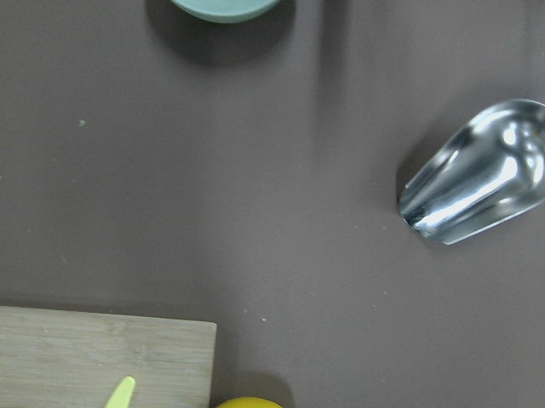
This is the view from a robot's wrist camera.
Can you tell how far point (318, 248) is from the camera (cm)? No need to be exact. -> 37cm
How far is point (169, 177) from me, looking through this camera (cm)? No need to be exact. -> 36cm
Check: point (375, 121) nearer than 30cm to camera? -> no
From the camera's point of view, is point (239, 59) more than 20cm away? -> yes
